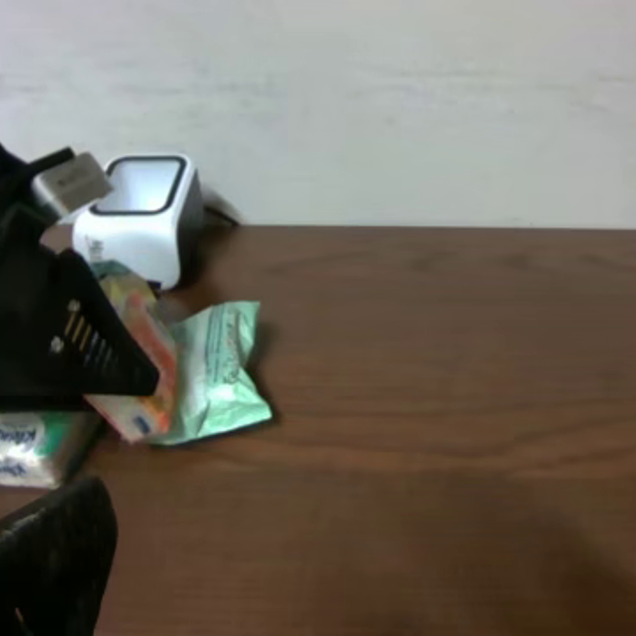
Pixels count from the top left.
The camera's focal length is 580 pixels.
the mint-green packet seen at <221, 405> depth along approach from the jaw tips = 20.6 centimetres
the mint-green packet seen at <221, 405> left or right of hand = Left
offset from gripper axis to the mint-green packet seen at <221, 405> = 10.1 centimetres left; 11.2 centimetres down
